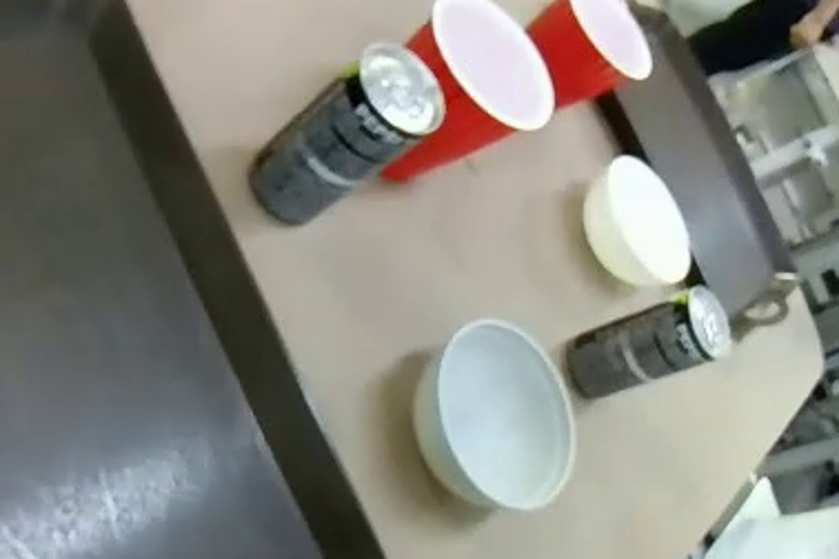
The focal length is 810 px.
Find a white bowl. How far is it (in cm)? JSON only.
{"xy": [493, 413], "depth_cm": 50.7}
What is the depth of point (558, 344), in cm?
58.7
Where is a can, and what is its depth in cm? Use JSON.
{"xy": [385, 107], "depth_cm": 36.2}
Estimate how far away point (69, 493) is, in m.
0.330
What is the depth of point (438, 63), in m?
0.426
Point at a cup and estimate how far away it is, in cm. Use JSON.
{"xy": [487, 67], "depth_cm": 44.2}
